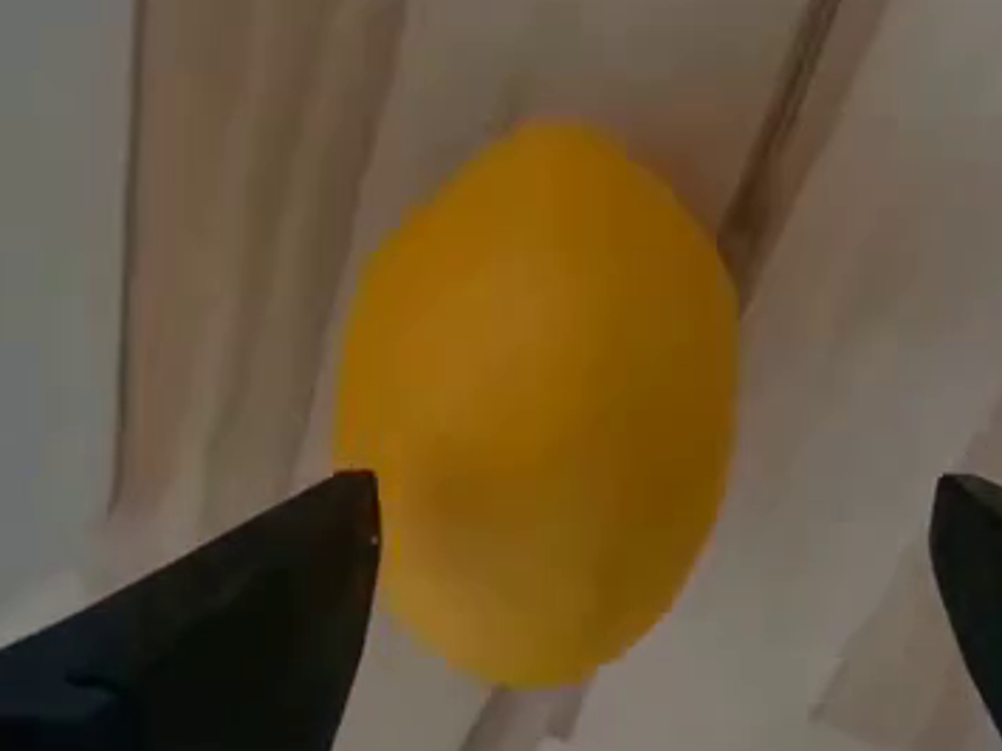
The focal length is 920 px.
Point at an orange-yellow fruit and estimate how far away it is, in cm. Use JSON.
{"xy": [540, 393], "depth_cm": 11.5}
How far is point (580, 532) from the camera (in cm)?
11.7
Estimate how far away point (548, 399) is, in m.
0.115
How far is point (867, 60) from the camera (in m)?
0.137
